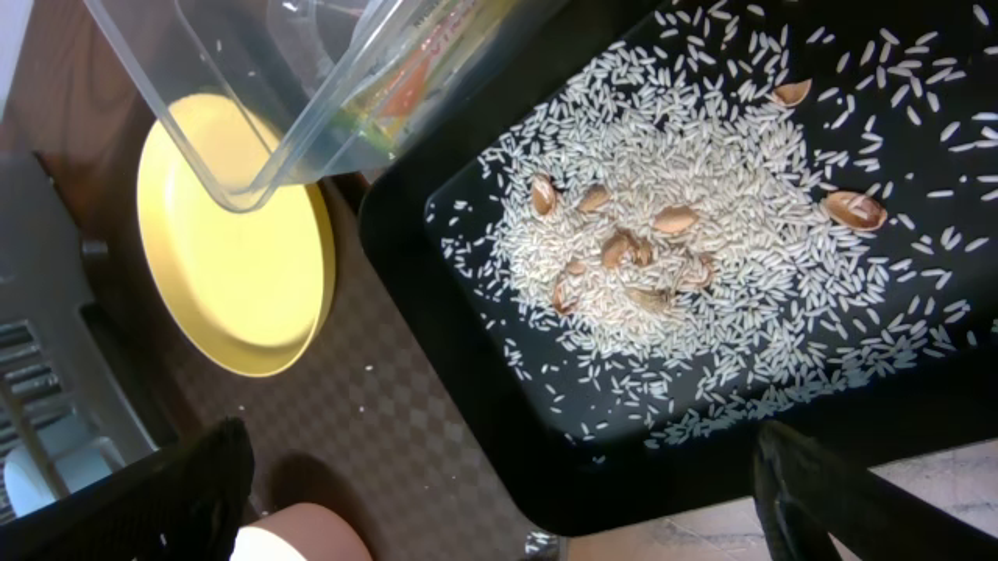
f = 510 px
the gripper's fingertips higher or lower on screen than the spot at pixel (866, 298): lower
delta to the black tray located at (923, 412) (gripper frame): right: 5.9 inches, down: 1.7 inches, forward: 2.7 inches
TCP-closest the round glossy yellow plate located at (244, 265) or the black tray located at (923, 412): the black tray
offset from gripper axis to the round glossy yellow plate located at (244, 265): left: 6.9 inches, down: 2.6 inches
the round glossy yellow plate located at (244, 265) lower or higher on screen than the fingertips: higher
